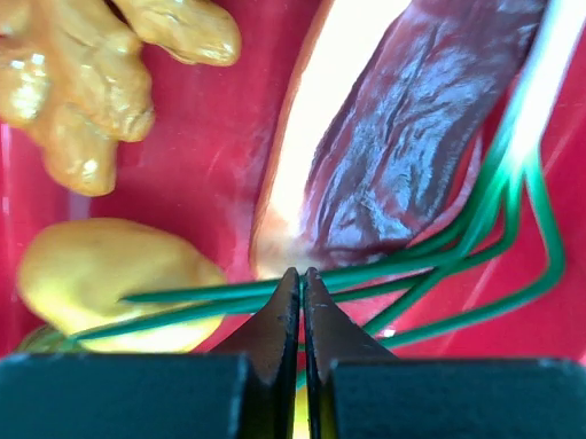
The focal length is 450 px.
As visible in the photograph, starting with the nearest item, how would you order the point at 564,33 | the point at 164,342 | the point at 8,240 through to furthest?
the point at 564,33 → the point at 164,342 → the point at 8,240

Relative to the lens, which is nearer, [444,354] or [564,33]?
[564,33]

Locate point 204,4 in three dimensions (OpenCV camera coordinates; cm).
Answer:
(-3.4, -8.3, 17.4)

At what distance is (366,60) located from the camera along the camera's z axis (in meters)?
0.166

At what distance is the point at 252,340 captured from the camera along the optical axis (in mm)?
87

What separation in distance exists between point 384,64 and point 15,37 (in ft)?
0.483

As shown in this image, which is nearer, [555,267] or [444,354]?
[555,267]

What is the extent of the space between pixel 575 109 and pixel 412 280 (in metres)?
0.107

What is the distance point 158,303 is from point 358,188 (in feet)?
0.328

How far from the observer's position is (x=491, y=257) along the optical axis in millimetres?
217

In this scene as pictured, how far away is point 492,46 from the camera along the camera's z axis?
173 millimetres

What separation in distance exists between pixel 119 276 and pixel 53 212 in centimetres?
7.9

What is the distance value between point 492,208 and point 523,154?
0.028 metres

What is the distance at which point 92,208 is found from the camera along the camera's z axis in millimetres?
234

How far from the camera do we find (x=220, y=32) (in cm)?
17.7

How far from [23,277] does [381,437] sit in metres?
0.193

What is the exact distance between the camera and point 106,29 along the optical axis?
0.578 feet

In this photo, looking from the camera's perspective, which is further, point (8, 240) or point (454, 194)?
point (8, 240)

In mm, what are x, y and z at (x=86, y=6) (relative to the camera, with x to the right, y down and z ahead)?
(-79, -81, 173)

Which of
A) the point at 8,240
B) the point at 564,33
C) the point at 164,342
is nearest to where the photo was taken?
the point at 564,33

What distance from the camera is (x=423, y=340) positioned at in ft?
0.848

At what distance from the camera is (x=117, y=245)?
19.1 cm

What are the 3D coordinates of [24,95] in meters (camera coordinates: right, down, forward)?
(-0.111, -0.051, 0.188)
